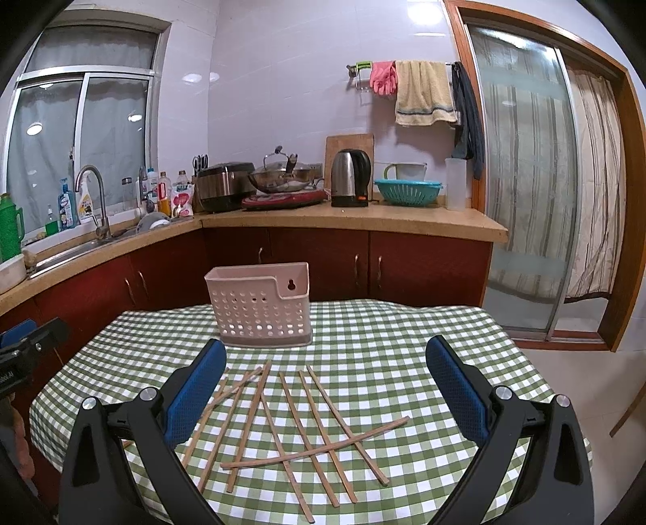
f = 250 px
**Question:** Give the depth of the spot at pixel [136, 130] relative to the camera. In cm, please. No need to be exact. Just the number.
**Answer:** 107

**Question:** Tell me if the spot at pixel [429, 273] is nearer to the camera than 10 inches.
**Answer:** no

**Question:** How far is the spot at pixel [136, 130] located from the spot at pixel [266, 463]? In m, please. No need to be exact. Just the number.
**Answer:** 1.86

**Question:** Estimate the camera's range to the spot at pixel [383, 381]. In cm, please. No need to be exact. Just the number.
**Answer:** 36

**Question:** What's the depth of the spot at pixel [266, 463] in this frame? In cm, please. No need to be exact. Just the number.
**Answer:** 22

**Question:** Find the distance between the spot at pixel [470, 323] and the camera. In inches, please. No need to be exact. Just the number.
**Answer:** 19

